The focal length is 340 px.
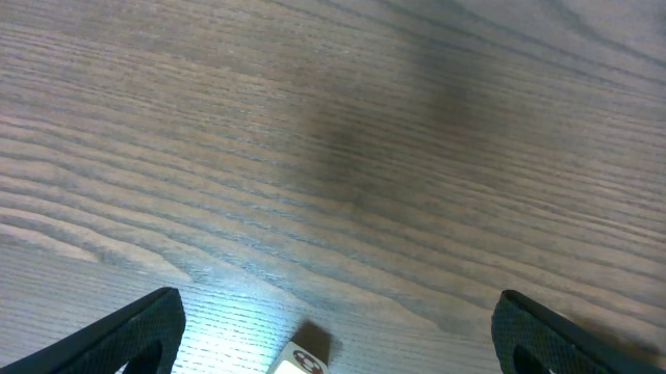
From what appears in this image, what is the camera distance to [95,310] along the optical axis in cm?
21.2

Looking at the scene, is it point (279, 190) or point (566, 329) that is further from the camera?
point (279, 190)

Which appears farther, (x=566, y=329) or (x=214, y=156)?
(x=214, y=156)

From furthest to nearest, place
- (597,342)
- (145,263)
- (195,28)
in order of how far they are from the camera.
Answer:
1. (195,28)
2. (145,263)
3. (597,342)

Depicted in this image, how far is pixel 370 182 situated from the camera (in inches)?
8.99

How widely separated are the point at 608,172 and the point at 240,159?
256mm

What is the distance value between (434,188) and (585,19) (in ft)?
0.57

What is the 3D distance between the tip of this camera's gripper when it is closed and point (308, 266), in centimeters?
12.7

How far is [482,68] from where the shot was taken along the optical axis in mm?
241

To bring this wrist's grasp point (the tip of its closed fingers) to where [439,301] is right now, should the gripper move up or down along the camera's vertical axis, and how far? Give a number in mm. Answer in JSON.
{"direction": "down", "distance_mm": 41}

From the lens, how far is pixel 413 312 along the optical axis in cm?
21.9

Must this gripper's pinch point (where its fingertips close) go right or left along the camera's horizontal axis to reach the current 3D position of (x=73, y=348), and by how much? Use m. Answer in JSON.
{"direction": "left", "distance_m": 0.046}

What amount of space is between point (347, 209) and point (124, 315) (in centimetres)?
16.2

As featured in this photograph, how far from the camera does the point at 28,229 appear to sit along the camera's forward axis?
0.22 metres

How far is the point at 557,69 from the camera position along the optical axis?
0.24 m

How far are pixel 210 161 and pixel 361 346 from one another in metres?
0.16

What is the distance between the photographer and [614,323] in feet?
0.73

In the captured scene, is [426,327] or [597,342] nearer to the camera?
[597,342]

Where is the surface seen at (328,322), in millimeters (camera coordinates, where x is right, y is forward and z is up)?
(-5, 216, -87)

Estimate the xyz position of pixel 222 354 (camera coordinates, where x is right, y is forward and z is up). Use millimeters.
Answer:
(-72, 212, -106)

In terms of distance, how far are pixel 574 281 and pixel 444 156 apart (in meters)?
0.12

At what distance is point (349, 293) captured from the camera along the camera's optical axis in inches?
8.62

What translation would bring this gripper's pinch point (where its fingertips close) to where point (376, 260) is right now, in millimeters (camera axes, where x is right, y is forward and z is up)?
(28, 127, -14)

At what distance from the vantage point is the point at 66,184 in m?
0.22

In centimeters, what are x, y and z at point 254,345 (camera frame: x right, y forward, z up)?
(-5.2, 21.3, -10.0)

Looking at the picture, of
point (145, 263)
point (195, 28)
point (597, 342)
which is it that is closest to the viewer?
point (597, 342)

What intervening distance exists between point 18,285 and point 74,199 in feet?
0.20
